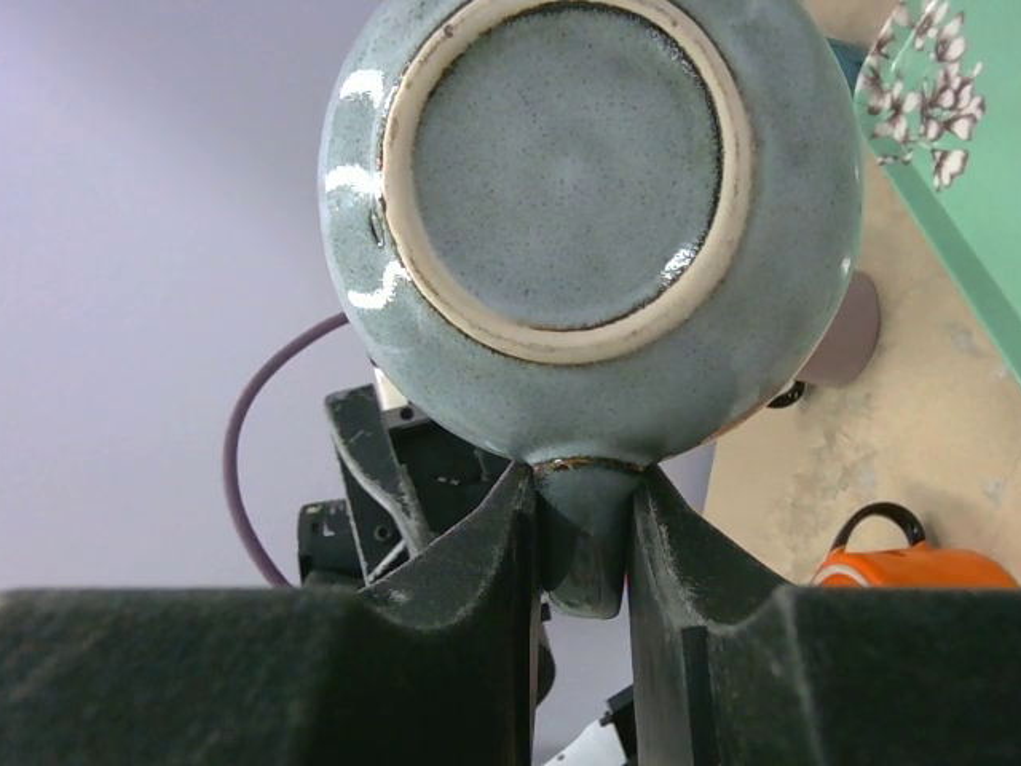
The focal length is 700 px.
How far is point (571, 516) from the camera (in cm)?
11.5
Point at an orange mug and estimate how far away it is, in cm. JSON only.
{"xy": [921, 565], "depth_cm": 36.1}
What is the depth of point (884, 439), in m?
0.472
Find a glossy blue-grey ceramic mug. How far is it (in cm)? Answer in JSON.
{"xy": [592, 184], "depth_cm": 9.5}
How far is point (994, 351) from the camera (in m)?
0.391
